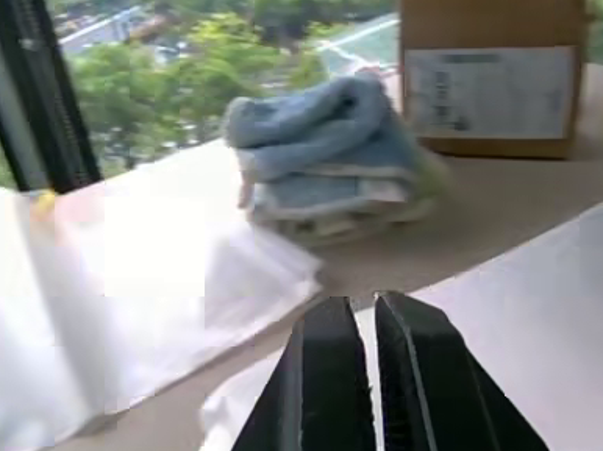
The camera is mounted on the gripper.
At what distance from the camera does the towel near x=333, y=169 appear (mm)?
Roughly 397 mm from the viewpoint.
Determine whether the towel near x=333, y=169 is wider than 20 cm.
No
